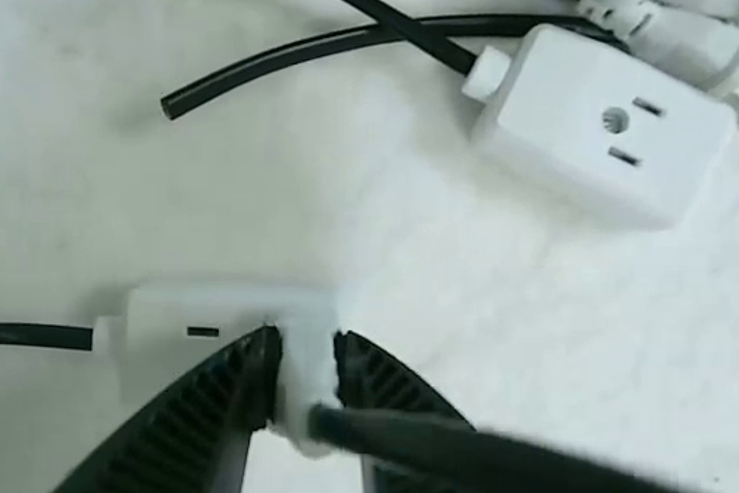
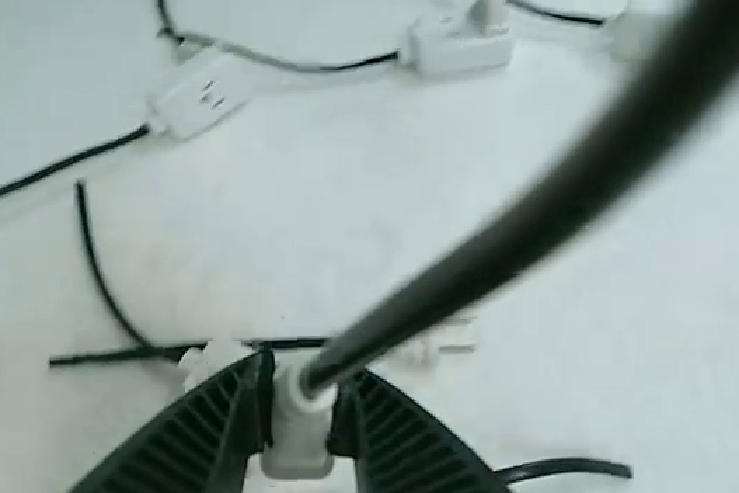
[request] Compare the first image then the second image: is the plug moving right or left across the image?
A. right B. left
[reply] B. left
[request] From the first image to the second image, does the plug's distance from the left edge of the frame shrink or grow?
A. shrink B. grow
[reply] A. shrink
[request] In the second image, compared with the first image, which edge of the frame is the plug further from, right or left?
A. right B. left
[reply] A. right
